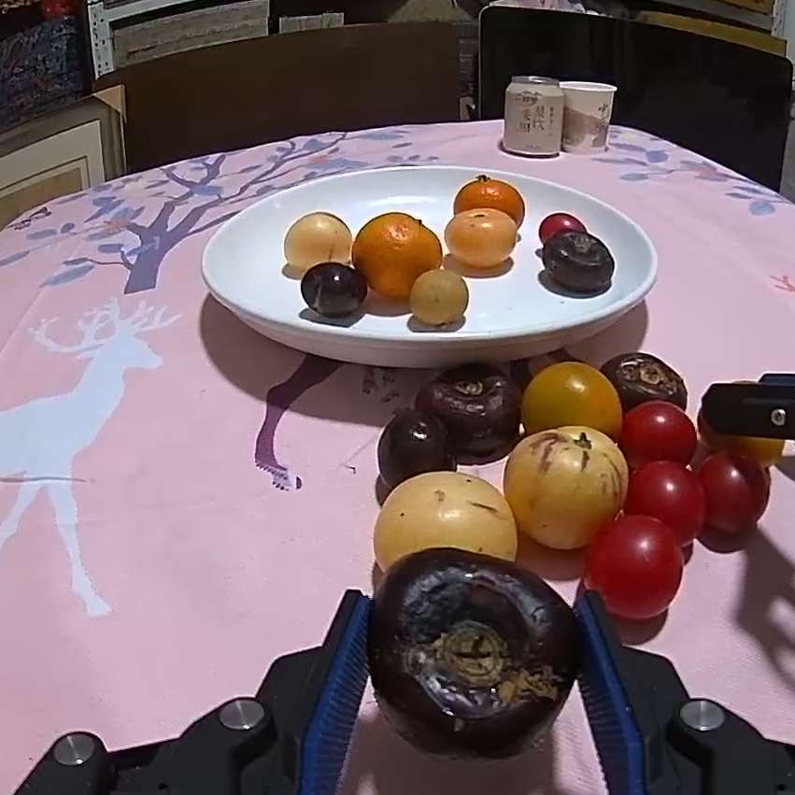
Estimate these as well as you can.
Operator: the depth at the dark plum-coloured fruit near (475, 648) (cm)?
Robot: 10.6 centimetres.
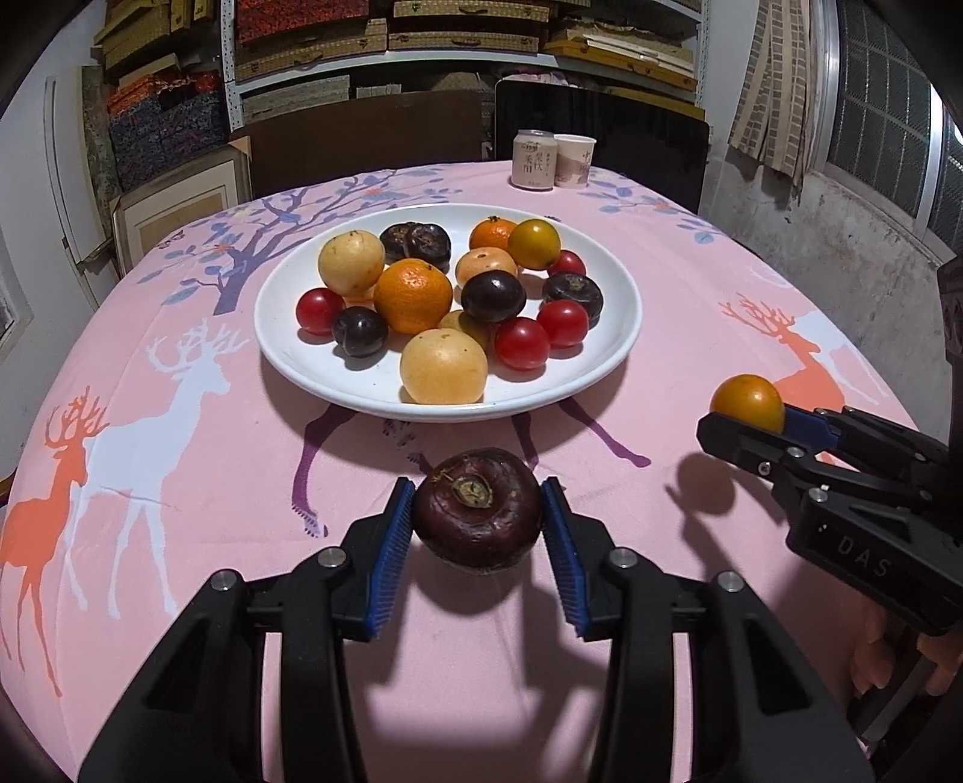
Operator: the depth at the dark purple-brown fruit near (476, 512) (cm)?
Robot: 10.7 centimetres.
